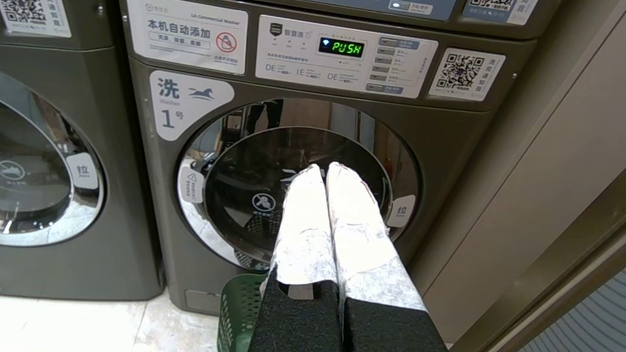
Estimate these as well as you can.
further back: pixel <322, 107> or pixel <149, 226>: Pixel <149, 226>
distance from pixel <322, 107> to pixel <173, 324>: 34.6 inches
further back: pixel <173, 324> or pixel <342, 82>: Pixel <173, 324>
viewer distance to pixel <141, 347>: 43.6 inches
pixel <342, 82>–pixel <191, 137> distance: 12.2 inches
est. distance pixel <149, 226> to pixel <564, 266>: 36.0 inches
deeper object, pixel <191, 137> vs pixel <564, 266>: Pixel <191, 137>
